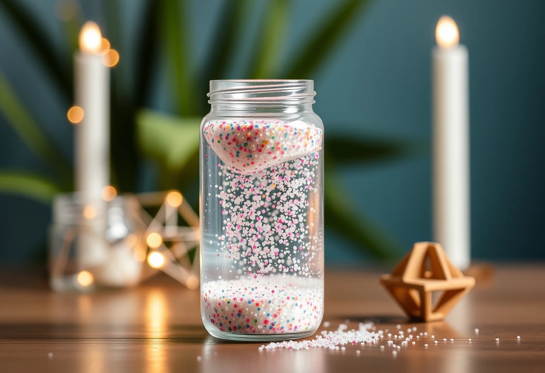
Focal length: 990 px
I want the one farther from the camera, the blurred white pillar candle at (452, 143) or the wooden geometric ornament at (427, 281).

blurred white pillar candle

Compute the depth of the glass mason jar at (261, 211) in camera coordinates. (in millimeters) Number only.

593

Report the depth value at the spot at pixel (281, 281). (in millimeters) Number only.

593

